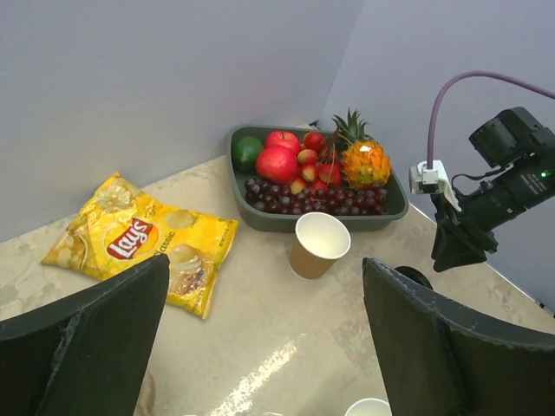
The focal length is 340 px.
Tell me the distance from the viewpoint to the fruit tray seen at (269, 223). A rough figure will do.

58 cm

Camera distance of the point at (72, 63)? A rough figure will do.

40 cm

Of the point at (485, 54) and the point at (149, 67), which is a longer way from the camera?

The point at (485, 54)

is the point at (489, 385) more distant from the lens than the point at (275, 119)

No

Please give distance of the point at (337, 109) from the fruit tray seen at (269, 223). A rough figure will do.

45 cm

